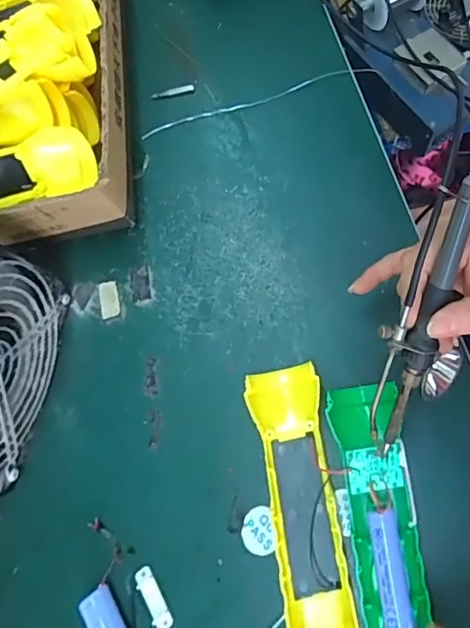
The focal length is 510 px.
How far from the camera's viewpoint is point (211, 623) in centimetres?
39.2

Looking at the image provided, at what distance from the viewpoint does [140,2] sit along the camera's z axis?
535mm

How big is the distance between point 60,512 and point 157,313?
0.479ft

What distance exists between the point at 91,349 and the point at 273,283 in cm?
15.2

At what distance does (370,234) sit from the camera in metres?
0.42

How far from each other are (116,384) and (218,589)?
0.15m

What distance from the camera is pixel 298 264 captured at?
1.409 feet

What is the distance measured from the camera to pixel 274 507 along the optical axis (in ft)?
1.26

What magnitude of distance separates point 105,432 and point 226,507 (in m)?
0.10

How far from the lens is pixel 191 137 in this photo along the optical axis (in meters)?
0.48

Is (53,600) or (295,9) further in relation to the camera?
(295,9)

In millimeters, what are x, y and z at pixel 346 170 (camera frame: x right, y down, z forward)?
(101, -131, 439)

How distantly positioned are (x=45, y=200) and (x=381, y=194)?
268 millimetres

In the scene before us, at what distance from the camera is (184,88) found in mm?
488

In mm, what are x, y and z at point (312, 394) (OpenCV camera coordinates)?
(60, 54, 392)

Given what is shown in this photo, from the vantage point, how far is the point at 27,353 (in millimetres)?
407

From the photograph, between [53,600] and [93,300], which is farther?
[93,300]

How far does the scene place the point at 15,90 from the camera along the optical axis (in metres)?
0.40

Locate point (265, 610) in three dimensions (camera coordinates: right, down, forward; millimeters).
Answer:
(26, 181, 385)

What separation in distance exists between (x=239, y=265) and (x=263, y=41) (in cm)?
24.7
